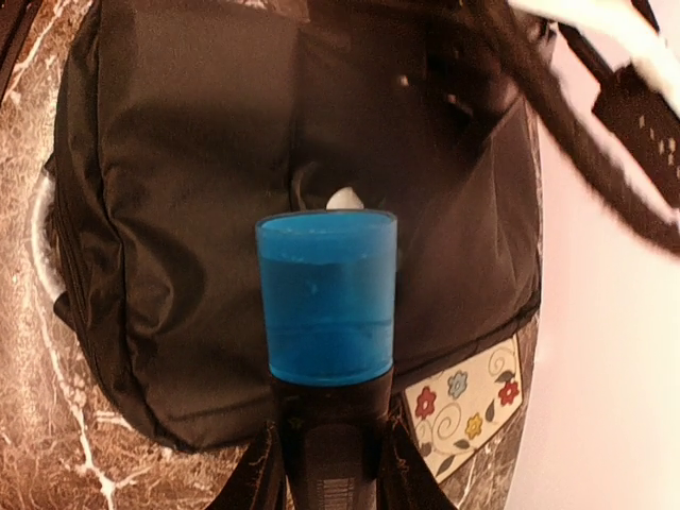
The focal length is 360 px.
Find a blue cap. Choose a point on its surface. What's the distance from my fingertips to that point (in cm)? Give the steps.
Where the fingertips would meet: pixel (331, 440), depth ≈ 9.4 cm
Blue cap: pixel (326, 260), depth ≈ 6.3 cm
Forward = object depth - fingertip depth = 6.3 - 9.4 = -3.1 cm
Right of the fingertips ≈ -0.1 cm
Down from the fingertips ≈ -5.1 cm
Total distance = sqrt(forward^2 + right^2 + down^2) = sqrt((-3.1)^2 + (-0.1)^2 + (-5.1)^2) = 6.0 cm
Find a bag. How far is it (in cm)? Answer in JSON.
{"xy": [214, 116], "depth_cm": 16.1}
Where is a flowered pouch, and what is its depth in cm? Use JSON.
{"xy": [459, 406], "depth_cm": 40.6}
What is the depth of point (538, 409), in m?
0.519
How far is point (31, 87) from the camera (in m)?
0.203
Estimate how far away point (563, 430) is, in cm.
46.9
